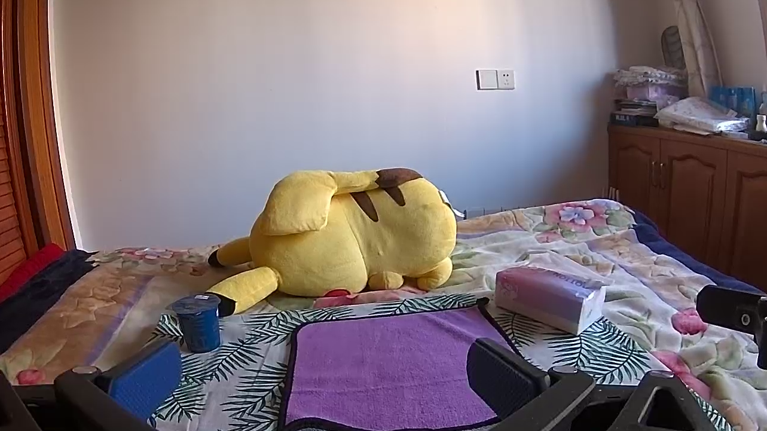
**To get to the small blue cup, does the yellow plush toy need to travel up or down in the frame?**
Down

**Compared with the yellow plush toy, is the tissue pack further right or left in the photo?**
Right

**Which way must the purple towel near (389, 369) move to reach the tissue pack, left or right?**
Right

